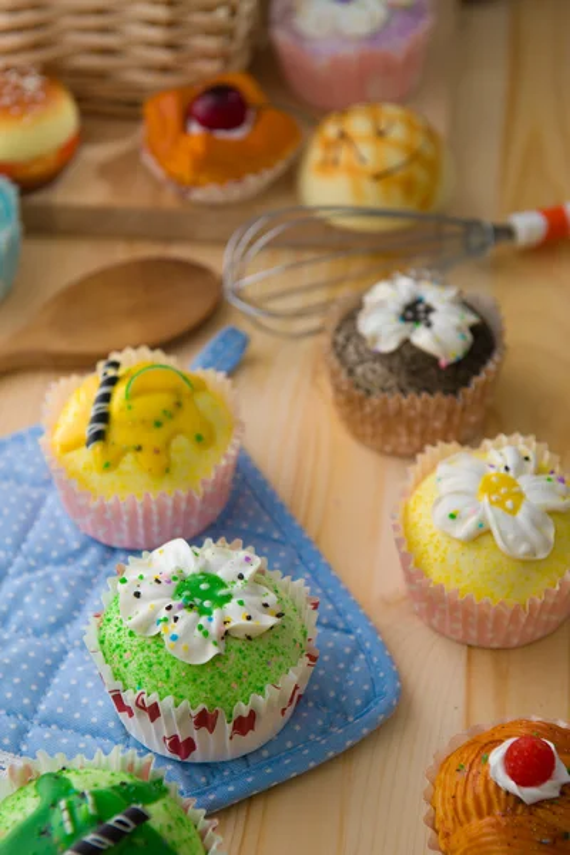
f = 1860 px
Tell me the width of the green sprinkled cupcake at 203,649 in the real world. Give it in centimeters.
6.9 centimetres
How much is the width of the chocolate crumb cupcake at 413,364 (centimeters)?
6.7 centimetres
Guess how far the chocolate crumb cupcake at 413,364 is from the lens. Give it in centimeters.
68.0 centimetres
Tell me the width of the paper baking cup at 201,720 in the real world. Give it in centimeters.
6.8 centimetres
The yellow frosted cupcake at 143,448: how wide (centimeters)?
6.8 centimetres
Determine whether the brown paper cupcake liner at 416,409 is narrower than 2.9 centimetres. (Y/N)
N
